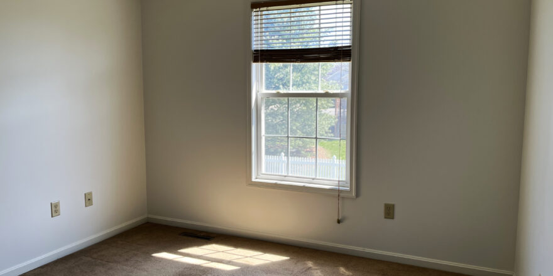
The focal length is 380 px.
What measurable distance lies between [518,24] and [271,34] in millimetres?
1696

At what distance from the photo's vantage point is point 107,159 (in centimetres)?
322

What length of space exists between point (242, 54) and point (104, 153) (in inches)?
56.2

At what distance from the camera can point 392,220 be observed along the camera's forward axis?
2773 millimetres

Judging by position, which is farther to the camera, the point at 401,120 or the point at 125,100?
the point at 125,100

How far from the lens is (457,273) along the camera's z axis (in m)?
2.60

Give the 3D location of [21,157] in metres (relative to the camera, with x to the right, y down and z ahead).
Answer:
(-1.71, 0.13, 2.53)

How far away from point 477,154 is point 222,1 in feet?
7.44

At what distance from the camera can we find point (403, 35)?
2627 mm

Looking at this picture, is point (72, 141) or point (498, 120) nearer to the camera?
point (498, 120)

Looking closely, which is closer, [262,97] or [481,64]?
[481,64]

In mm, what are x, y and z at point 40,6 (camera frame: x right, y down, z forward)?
(-1626, -907, 2604)

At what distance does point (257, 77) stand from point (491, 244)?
6.90ft

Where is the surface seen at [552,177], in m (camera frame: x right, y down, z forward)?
(1.27, 0.18, 1.74)

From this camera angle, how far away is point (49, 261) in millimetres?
2736

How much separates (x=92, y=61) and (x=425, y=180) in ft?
8.87

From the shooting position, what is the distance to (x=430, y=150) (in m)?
2.63

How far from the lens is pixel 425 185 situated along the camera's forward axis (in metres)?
2.66

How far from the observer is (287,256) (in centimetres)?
286

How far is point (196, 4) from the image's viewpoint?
3.24m

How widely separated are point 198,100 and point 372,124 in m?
1.52
